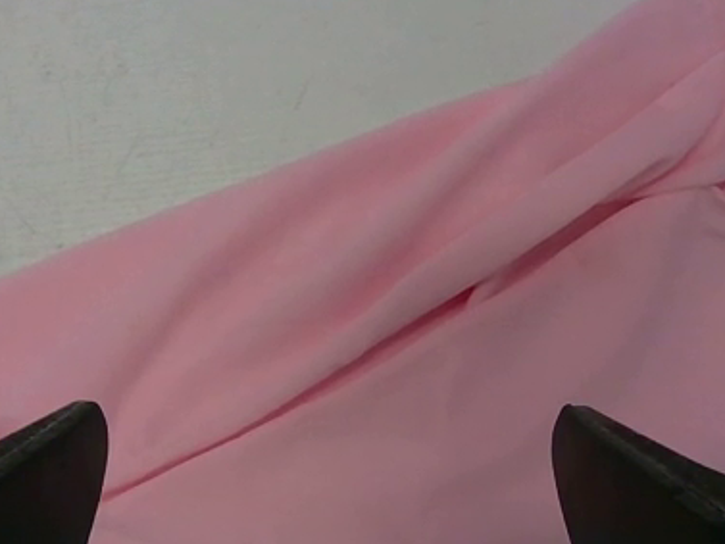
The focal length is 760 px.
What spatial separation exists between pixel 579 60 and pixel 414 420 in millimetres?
184

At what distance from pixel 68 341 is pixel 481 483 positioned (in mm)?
193

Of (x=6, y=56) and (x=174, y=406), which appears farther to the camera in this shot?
(x=6, y=56)

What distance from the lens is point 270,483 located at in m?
0.316

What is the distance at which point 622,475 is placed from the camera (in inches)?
4.39

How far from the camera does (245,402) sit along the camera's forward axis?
325mm

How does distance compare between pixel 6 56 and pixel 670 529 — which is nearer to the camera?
pixel 670 529

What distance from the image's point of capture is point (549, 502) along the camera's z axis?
316 millimetres

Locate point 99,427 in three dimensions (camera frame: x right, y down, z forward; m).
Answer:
(-0.052, 0.031, 0.146)

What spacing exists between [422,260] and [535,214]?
53mm

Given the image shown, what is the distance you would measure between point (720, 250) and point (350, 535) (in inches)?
8.10

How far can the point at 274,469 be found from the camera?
31.8cm

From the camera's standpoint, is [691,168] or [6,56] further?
[6,56]

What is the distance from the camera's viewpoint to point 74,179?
14.14 inches

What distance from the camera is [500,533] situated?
1.024 ft

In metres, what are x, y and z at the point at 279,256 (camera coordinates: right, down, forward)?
(-0.038, -0.007, 0.343)

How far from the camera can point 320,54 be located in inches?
14.77

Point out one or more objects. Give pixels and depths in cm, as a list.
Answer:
- pink cloth (487, 337): 32.9 cm
